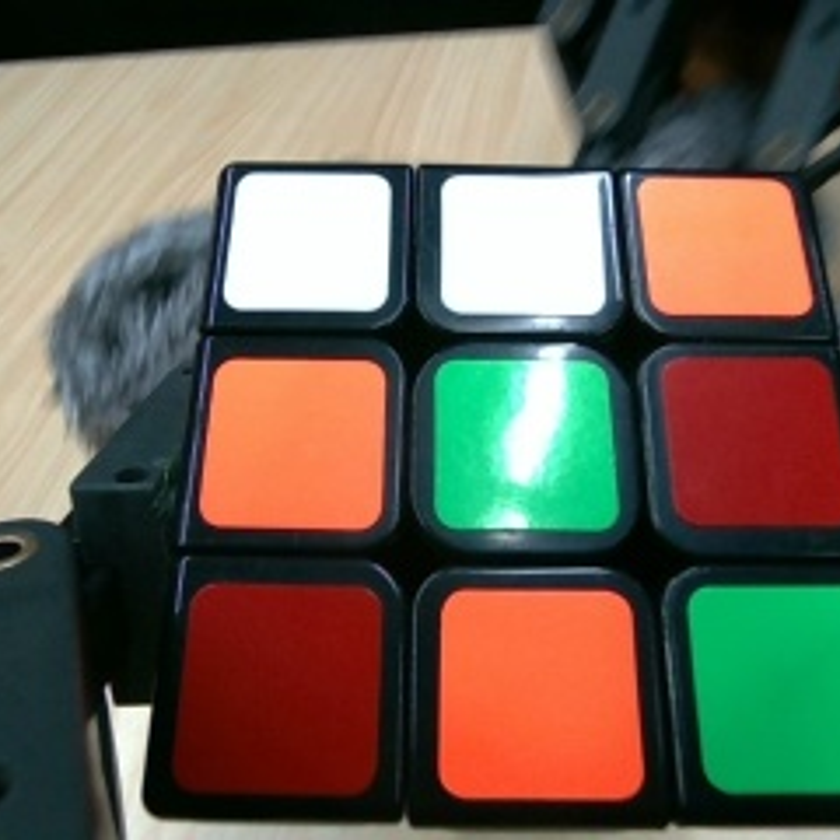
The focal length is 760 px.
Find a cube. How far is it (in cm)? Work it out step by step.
Pixel: (530, 491)
Edge pixels: (414, 448), (631, 448)
Size in the image = 631 − 414 = 217 px
Physical size ≈ 2.1 cm
Distance from the camera = focal length × physical size ÷ size in the image = 760 × 2.1 ÷ 217 = 7.4 cm
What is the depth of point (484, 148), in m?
0.397
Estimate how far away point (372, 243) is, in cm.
8.2
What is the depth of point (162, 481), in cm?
7.6
